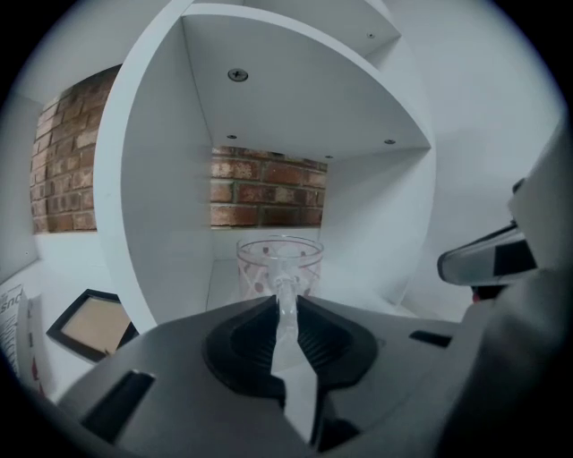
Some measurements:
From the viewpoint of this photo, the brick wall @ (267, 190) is 35.7cm away.
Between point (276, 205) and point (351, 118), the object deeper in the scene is point (276, 205).
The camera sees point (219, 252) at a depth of 27.5cm.
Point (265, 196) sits 35.9cm from the camera.
